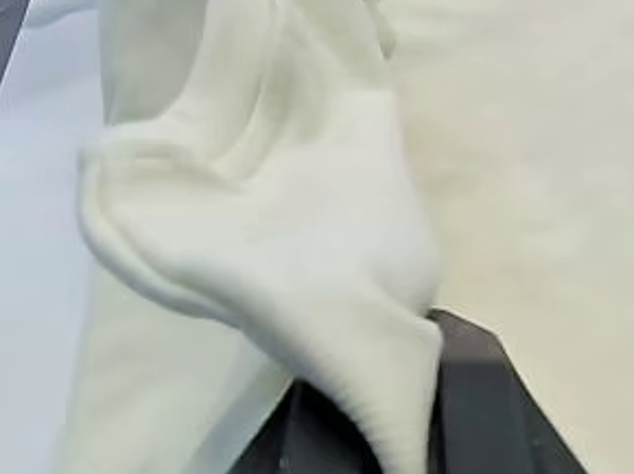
For point (541, 29) and point (274, 125), how much farther from the camera is the first? [cm] Tell me briefly.
Answer: About 11.5 cm further away.
For point (20, 153) and point (366, 405), how much farther from the camera is the first? [cm] Tell me briefly.
Answer: About 26.8 cm further away.
For point (55, 12) and point (22, 444), how much farther from the camera is the first? [cm] Tell me briefly.
Answer: About 16.4 cm further away.
Looking at this photo, what's the depth of point (632, 73)? [cm] Tell me briefly.
Answer: 21.8 cm.
